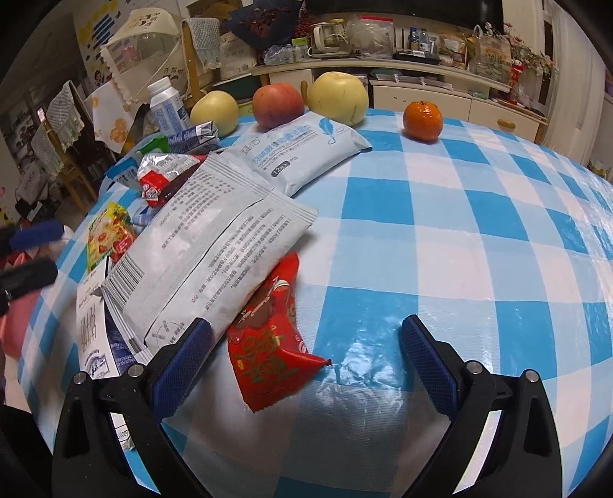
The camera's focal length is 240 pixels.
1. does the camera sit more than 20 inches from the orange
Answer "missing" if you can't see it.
Nope.
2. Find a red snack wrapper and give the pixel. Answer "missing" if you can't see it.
[268, 345]
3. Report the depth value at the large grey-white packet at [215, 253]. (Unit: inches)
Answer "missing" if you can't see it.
4.9 inches.
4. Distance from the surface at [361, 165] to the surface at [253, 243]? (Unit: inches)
5.6 inches.
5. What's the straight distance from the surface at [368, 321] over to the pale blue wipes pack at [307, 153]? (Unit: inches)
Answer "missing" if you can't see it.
5.9 inches.
